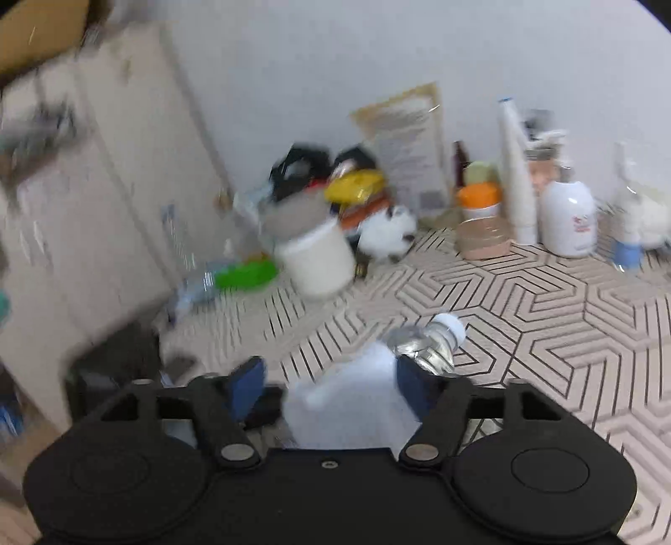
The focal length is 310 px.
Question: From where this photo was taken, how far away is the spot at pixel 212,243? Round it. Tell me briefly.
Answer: That's 111 centimeters.

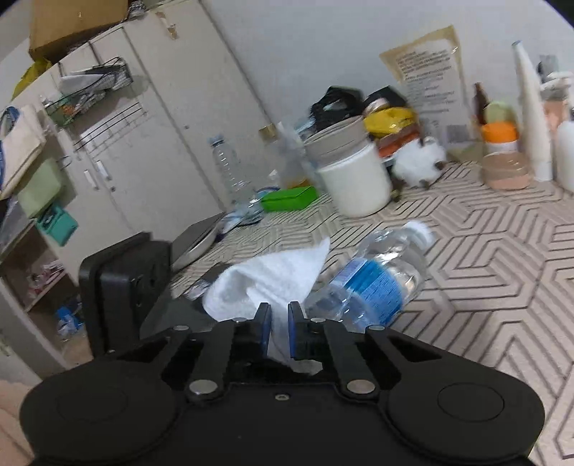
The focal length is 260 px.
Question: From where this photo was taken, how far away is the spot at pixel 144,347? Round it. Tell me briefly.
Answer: That's 7 centimeters.

